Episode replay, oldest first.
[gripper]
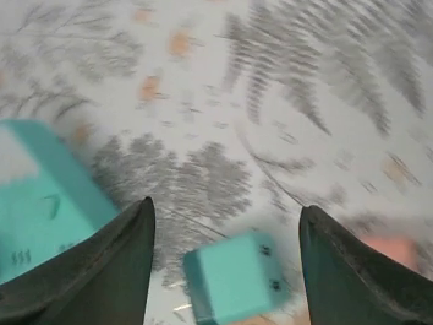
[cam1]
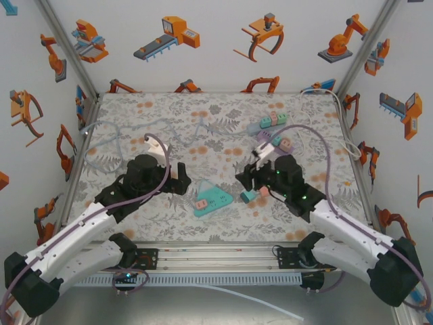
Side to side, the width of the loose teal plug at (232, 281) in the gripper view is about 0.049 m.
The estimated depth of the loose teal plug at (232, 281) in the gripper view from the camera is 0.240 m.
